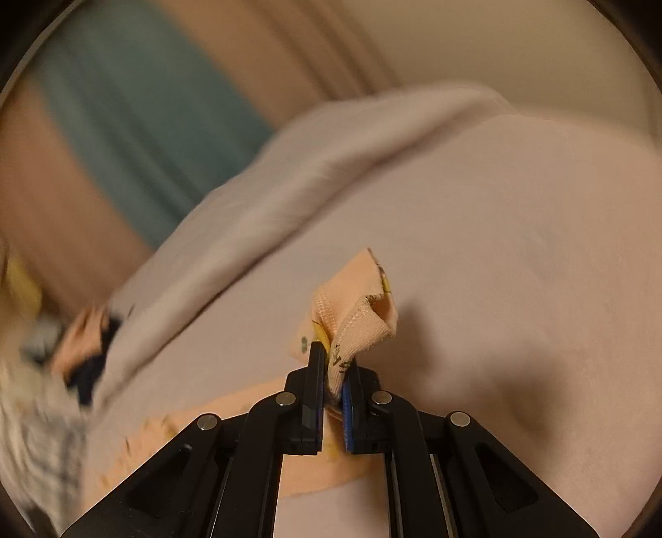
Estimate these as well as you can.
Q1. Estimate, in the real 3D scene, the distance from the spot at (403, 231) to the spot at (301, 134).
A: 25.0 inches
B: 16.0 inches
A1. A

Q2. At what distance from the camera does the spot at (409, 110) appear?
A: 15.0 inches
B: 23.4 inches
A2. A

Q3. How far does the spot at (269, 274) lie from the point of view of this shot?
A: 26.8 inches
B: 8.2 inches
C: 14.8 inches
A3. C

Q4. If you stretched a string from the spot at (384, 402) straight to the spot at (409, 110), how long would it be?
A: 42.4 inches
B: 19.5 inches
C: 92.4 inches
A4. B

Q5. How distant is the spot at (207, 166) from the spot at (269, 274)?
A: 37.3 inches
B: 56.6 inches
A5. A

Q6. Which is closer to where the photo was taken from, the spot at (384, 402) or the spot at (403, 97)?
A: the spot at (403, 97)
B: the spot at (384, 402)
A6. B

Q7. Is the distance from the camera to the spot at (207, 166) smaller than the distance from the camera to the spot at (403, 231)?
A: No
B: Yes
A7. A

